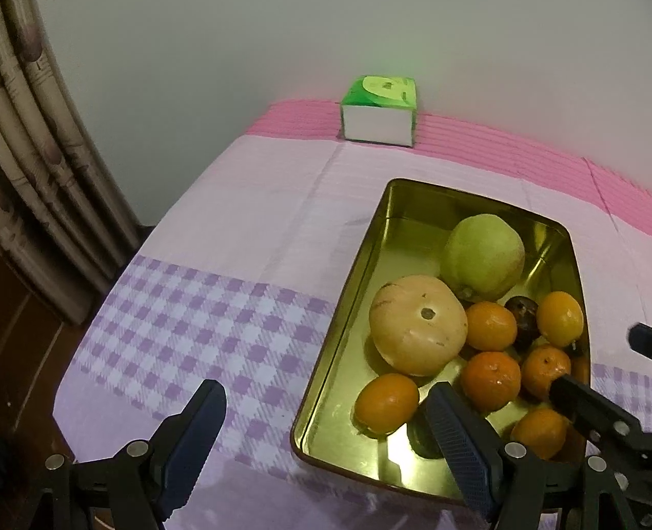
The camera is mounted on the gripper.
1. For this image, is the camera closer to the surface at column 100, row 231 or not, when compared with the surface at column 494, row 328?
No.
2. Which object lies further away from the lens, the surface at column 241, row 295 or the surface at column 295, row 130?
The surface at column 295, row 130.
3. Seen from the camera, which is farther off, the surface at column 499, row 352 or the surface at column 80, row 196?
The surface at column 80, row 196.
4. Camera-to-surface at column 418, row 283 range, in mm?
Around 194 mm.
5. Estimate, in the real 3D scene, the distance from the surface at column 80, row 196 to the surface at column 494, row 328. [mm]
Around 1070 mm.
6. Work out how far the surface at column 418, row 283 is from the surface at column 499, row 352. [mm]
Around 73 mm.
